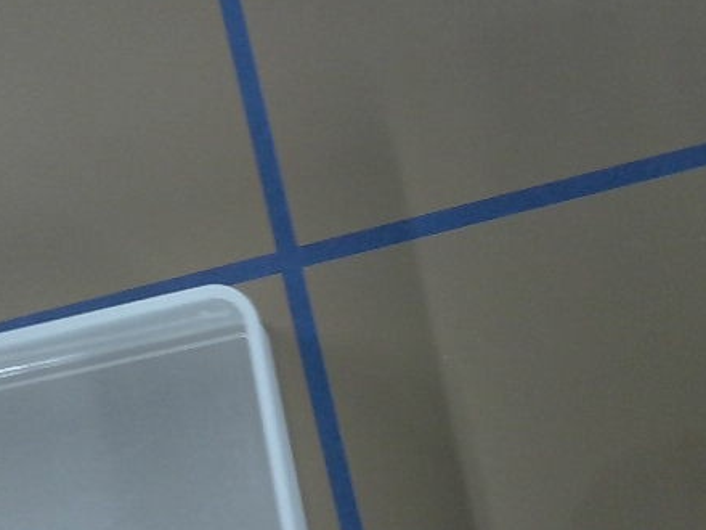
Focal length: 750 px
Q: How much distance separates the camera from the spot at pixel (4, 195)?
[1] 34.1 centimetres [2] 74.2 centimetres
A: [1] 34.1 centimetres
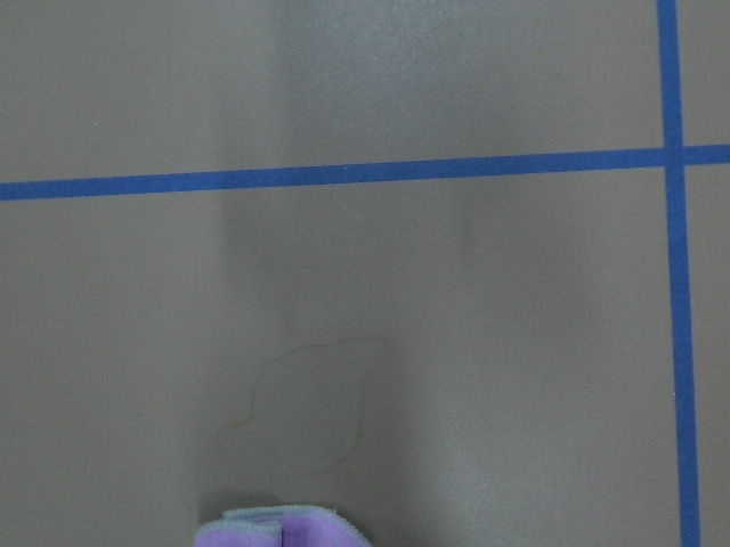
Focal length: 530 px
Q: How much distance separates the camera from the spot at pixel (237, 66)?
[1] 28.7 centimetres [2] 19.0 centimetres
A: [1] 28.7 centimetres
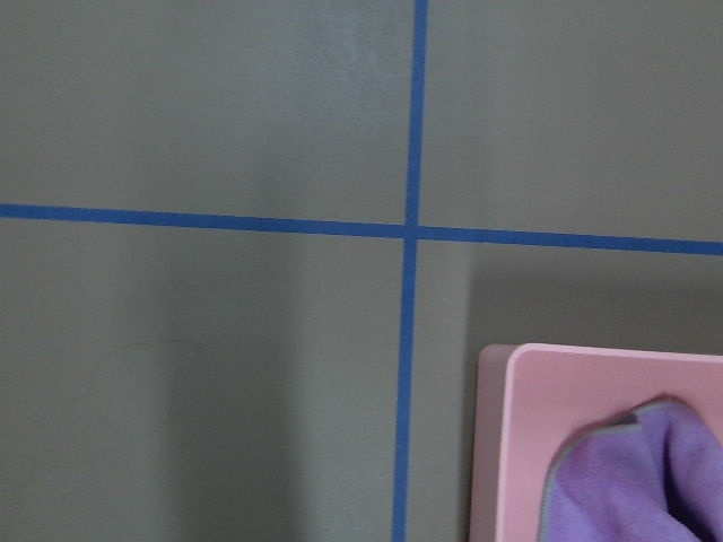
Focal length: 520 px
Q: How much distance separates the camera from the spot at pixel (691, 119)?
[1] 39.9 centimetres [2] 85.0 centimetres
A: [1] 39.9 centimetres
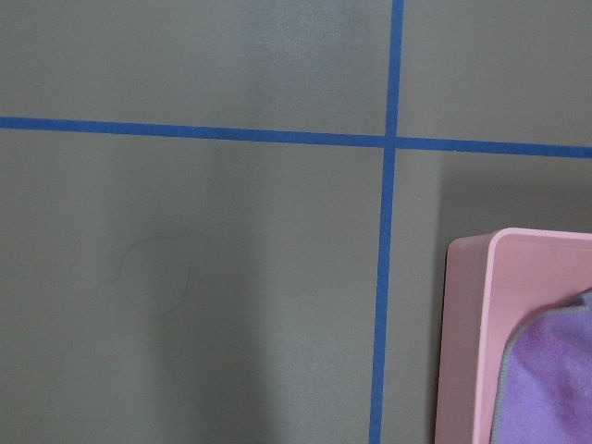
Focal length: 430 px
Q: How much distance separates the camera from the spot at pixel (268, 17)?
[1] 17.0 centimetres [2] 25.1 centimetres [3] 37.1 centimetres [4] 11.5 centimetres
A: [3] 37.1 centimetres
